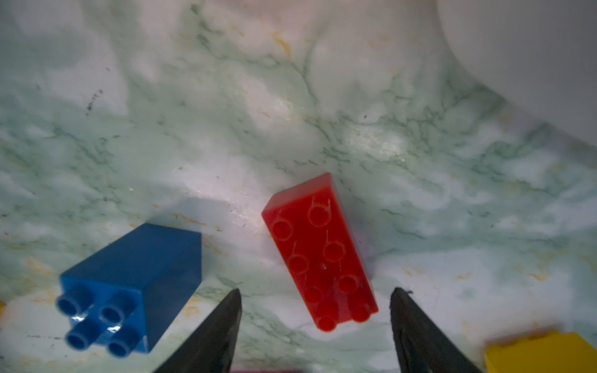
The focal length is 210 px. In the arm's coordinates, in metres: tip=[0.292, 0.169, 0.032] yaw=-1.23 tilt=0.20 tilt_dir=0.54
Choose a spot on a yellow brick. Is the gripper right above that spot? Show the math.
Yellow brick: pixel (558, 352)
Going straight down, the gripper lands at: (312, 300)
Offset right in the image ≈ 0.128 m
Offset up in the image ≈ -0.036 m
Image right, in the arm's axes = (cos(yaw), sin(yaw)) = (cos(-1.23), sin(-1.23)) = (0.334, -0.942)
Image up, in the arm's axes = (-sin(yaw), cos(yaw)) = (0.942, 0.334)
Move = offset right × image right + offset up × image up = 0.128 × (0.334, -0.942) + (-0.036) × (0.942, 0.334) = (0.009, -0.133) m
Goal = tip + move = (0.292, 0.169) + (0.009, -0.133) = (0.301, 0.036) m
Distance to move = √(0.009² + (-0.133)²) = 0.133 m
Lined up (within 0.02 m)? 0.133 ≥ 0.02, so no
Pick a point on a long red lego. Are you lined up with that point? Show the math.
Long red lego: pixel (303, 218)
Going straight down, the gripper lands at: (312, 300)
Offset right in the image ≈ -0.003 m
Offset up in the image ≈ 0.036 m
Image right, in the arm's axes = (cos(yaw), sin(yaw)) = (cos(-1.23), sin(-1.23)) = (0.334, -0.942)
Image up, in the arm's axes = (-sin(yaw), cos(yaw)) = (0.942, 0.334)
Move = offset right × image right + offset up × image up = -0.003 × (0.334, -0.942) + 0.036 × (0.942, 0.334) = (0.033, 0.015) m
Goal = tip + move = (0.292, 0.169) + (0.033, 0.015) = (0.325, 0.184) m
Distance to move = √(0.033² + 0.015²) = 0.036 m
Lined up (within 0.02 m)? 0.036 ≥ 0.02, so no
